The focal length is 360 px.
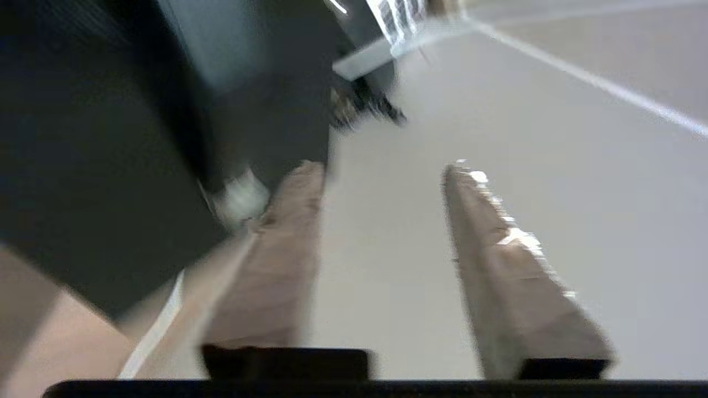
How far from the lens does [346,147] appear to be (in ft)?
1.652

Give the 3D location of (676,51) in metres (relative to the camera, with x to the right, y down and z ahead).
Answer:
(0.277, -0.129, 0.306)

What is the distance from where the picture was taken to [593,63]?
0.377m

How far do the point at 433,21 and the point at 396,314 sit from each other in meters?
0.405

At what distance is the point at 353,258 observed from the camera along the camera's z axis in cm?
46.7

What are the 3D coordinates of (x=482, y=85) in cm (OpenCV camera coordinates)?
(16.2, -14.7, 45.5)

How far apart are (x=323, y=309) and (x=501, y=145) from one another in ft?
0.999

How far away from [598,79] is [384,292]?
0.345m

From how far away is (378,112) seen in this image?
497 millimetres

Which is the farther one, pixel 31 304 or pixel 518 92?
pixel 518 92

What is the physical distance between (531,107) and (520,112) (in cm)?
1.3

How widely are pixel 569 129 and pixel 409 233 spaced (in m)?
0.220

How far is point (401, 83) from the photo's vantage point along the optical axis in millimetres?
499

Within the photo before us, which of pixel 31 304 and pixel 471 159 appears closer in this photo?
pixel 31 304

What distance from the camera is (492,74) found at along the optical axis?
452 mm

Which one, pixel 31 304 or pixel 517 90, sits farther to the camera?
pixel 517 90

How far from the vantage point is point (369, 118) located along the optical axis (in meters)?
0.503

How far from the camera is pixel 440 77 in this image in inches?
18.91

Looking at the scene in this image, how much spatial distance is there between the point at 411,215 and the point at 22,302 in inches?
15.55

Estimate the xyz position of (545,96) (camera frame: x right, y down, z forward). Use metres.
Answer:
(0.224, -0.123, 0.420)

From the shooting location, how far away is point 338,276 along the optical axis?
47.0 cm
